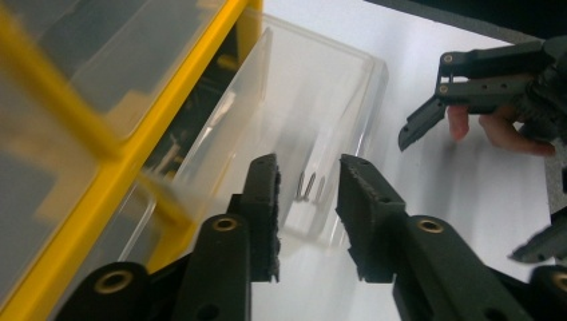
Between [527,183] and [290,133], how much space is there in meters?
0.23

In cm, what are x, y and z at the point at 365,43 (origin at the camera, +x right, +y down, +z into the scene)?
(9.2, -13.2, 32.5)

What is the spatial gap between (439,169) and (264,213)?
23.9 cm

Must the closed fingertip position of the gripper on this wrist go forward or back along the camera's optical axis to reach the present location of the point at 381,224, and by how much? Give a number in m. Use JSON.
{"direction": "back", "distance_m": 0.038}

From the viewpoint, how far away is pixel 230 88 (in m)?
0.16

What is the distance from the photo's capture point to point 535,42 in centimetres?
17.3

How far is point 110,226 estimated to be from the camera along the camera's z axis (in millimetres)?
113

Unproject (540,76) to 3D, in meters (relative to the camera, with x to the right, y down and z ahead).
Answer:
(0.153, -0.050, 0.172)

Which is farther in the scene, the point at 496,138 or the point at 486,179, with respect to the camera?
the point at 486,179

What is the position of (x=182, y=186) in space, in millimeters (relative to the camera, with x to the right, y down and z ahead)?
(-45, 11, 128)

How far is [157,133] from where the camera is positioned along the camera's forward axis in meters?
0.12

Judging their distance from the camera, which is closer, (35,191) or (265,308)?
(35,191)

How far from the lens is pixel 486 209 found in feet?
0.83

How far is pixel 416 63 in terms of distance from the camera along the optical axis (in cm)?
31.9

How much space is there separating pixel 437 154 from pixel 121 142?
26.2 centimetres

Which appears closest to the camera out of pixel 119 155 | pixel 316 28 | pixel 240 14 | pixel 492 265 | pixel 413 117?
pixel 119 155

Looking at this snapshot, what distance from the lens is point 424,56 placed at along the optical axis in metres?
0.33

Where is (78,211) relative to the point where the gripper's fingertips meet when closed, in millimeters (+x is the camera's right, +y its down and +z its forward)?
(-81, 10, -13)

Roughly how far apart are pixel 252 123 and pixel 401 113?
0.15 metres

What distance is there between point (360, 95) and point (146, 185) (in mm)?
145

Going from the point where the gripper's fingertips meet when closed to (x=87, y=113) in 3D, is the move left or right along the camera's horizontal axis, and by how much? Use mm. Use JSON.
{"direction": "left", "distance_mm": 69}

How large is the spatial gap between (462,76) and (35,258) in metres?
0.25

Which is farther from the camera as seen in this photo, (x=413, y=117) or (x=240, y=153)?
(x=240, y=153)

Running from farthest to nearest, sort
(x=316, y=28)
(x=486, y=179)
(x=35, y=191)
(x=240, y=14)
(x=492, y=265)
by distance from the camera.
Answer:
1. (x=316, y=28)
2. (x=486, y=179)
3. (x=492, y=265)
4. (x=240, y=14)
5. (x=35, y=191)

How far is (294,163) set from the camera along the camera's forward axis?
0.25 metres

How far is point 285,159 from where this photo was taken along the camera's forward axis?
0.831 feet

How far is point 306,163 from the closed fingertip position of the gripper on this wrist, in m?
0.14
